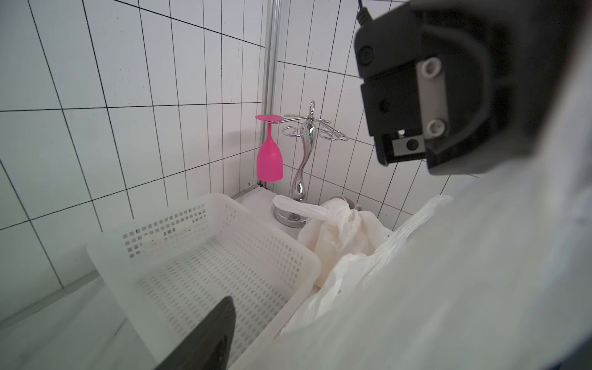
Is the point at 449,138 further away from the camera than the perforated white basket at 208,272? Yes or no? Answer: no
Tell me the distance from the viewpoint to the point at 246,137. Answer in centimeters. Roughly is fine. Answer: 72
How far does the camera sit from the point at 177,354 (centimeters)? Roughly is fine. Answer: 6
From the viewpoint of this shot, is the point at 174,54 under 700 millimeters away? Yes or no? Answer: yes
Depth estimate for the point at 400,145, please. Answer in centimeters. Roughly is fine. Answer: 12
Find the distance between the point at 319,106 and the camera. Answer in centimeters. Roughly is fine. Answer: 68
